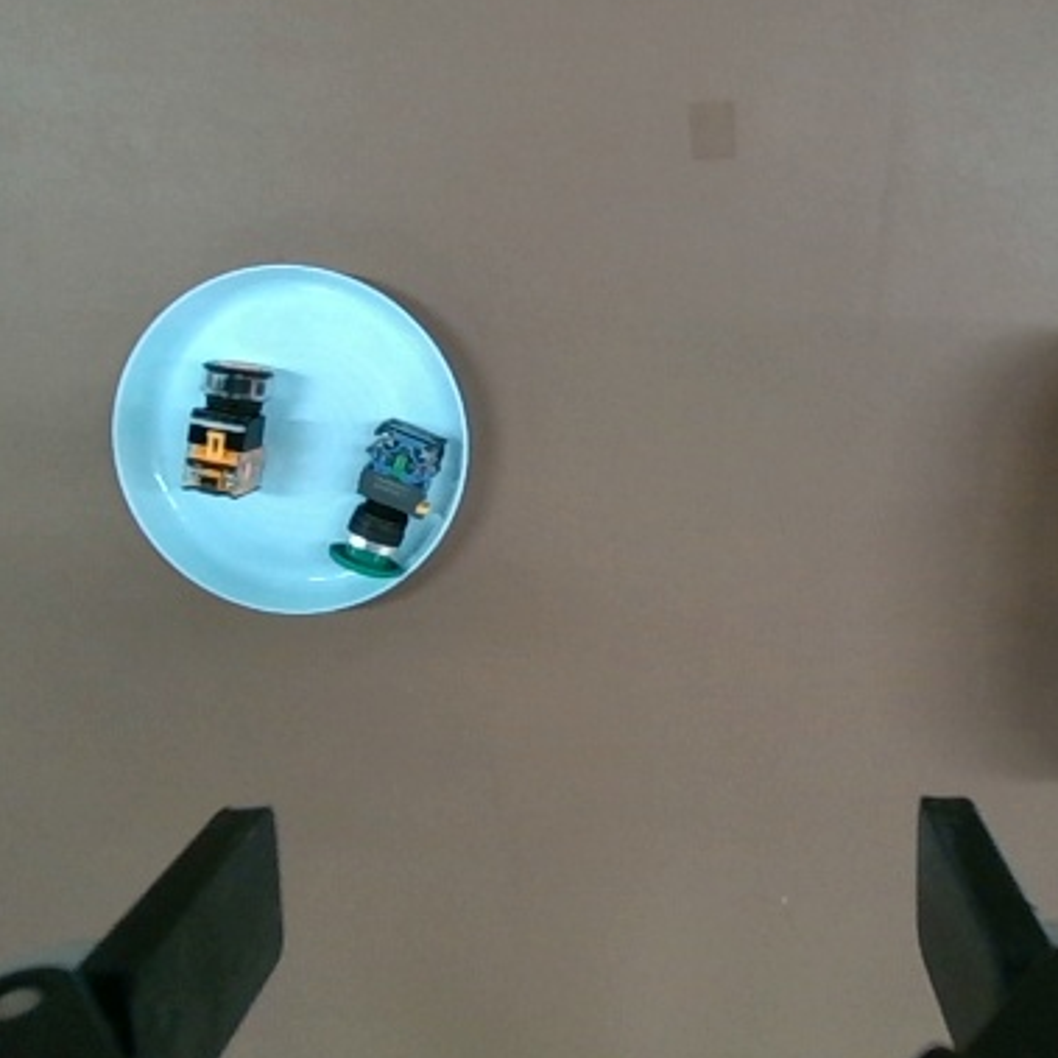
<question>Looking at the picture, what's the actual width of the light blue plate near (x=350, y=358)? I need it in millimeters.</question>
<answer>Approximately 184 millimeters.</answer>
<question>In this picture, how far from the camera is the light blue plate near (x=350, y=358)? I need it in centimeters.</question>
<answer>57.3 centimeters, roughly.</answer>
